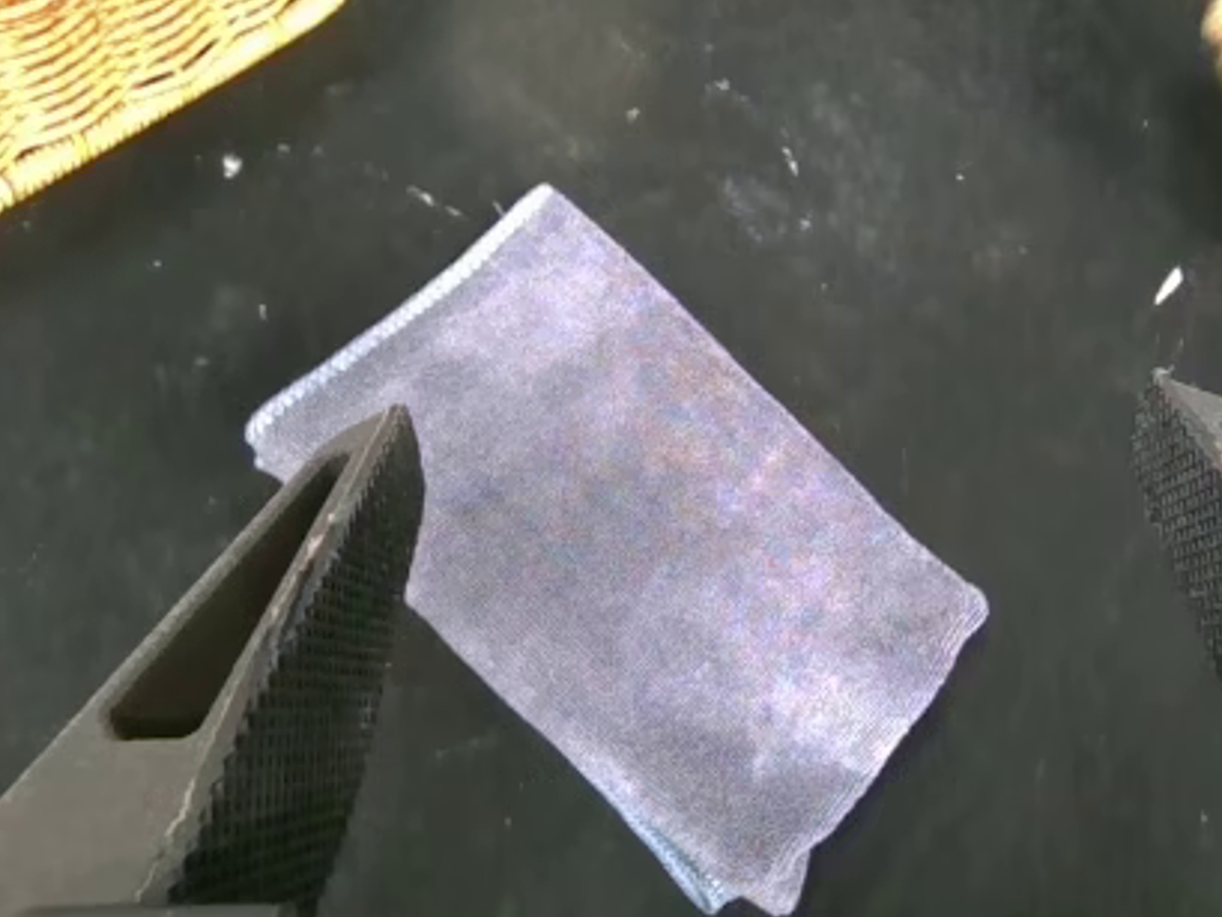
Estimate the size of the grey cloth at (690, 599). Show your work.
Real size ~ 17.9 cm
Edges: (401, 309), (871, 781)
Size in the image = sqrt((871 - 401)**2 + (781 - 309)**2) = 666 px
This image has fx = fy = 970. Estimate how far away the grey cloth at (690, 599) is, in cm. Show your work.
Depth = focal length * real size / size in the image = 970 * 17.9 / 666 = 26.1 cm
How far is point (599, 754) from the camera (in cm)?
24.0
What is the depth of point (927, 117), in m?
0.35
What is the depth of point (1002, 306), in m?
0.33
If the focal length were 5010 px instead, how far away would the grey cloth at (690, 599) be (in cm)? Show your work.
Depth = focal length * real size / size in the image = 5010 * 17.9 / 666 = 134.7 cm
